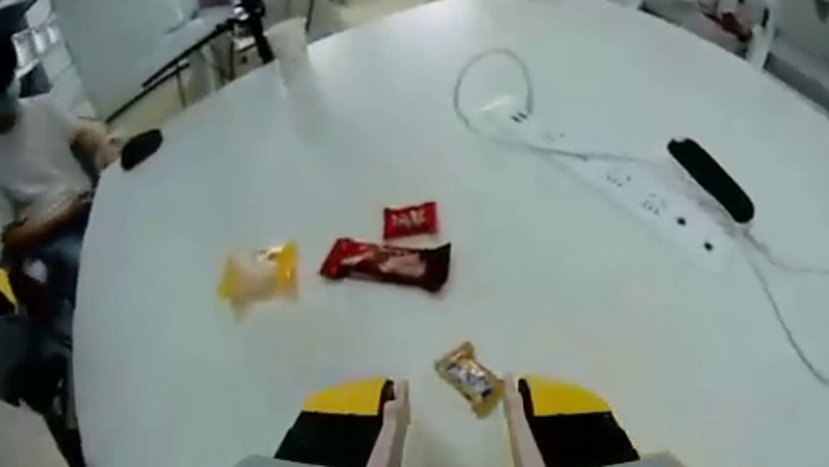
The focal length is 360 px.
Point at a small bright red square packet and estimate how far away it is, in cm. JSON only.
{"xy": [415, 220], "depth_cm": 27.2}
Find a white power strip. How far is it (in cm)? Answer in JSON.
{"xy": [627, 184], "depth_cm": 29.6}
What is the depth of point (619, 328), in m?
0.211
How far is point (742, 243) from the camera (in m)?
0.241
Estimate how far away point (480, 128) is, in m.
0.364
